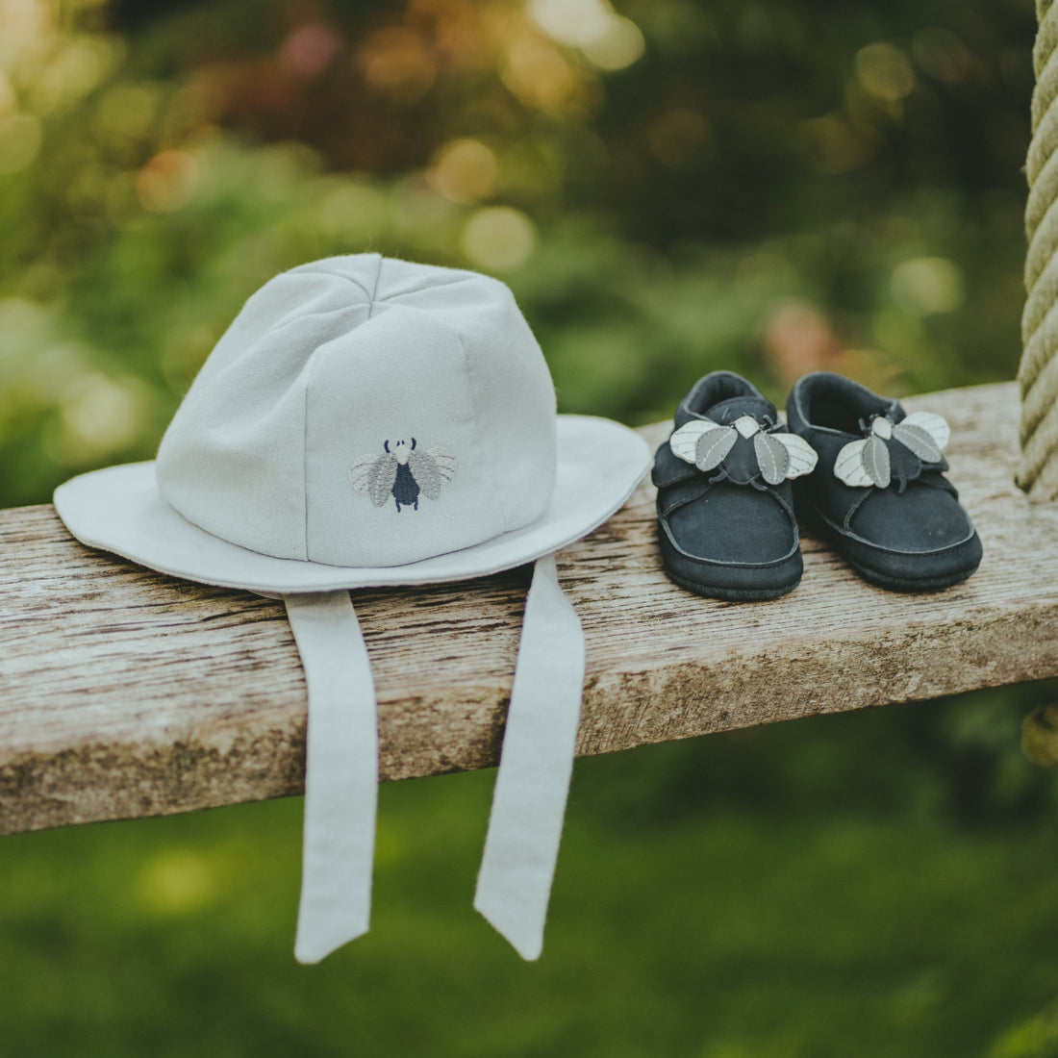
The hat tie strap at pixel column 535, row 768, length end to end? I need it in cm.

15.5 cm

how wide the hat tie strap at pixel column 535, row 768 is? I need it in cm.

2.8 cm

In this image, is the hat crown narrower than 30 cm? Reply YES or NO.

YES

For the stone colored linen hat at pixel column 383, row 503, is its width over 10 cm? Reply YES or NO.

YES

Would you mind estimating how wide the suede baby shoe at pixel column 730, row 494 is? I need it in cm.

7.2 cm

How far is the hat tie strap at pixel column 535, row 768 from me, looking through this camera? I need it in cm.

58.9 cm

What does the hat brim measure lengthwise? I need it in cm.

24.6 cm

